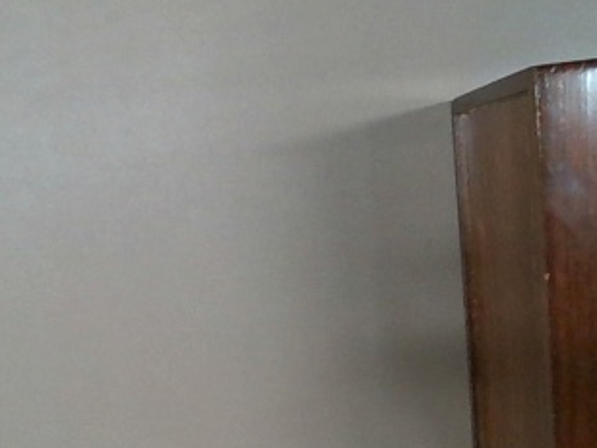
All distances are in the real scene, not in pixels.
Query: Based on this photo, what's the distance between pixel [439, 255] and pixel [442, 369]? Answer in a sentence.
Result: Taking depth into account, pixel [439, 255] and pixel [442, 369] are 3.8 in apart.
Query: How far away does pixel [41, 336] sit from the point where this was shot? Answer in a sentence.
Result: Pixel [41, 336] lies at roughly 25.1 in from the camera.
Query: How far is pixel [97, 208] to pixel [150, 255]? Answer in a sentence.
Result: Taking depth into account, pixel [97, 208] and pixel [150, 255] are 2.4 in apart.
